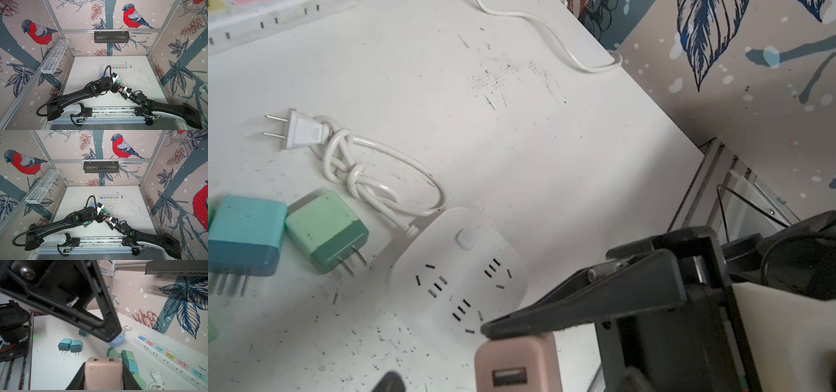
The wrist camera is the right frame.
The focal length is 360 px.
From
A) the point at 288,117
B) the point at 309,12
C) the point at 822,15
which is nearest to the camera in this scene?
the point at 288,117

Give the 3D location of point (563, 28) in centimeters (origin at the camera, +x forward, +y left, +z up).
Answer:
(53.8, -6.1, 23.9)

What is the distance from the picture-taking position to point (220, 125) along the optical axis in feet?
0.912

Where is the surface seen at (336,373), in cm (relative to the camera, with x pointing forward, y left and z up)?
(25.3, 13.2, -11.6)

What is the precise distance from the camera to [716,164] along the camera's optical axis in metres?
0.577

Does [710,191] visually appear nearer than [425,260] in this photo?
No

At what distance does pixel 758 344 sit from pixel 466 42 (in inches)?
15.97

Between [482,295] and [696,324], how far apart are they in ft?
0.589

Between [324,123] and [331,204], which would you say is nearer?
[331,204]

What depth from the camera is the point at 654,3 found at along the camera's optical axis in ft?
1.783

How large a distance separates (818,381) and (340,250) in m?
0.267

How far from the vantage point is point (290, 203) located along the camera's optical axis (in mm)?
280

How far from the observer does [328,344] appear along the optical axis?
257mm

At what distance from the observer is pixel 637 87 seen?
0.562m

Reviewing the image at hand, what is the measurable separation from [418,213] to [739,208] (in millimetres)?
478

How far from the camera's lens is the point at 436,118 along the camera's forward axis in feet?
1.225

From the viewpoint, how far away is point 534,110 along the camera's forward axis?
17.49 inches

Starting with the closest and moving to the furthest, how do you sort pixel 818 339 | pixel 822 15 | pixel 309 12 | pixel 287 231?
pixel 818 339 → pixel 287 231 → pixel 309 12 → pixel 822 15

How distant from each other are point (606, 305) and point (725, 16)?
51.5cm

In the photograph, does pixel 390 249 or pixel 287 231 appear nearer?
pixel 287 231

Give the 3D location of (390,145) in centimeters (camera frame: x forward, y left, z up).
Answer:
(33.8, 12.7, 4.6)

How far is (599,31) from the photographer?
0.622m

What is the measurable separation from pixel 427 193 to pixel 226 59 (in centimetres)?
20.3
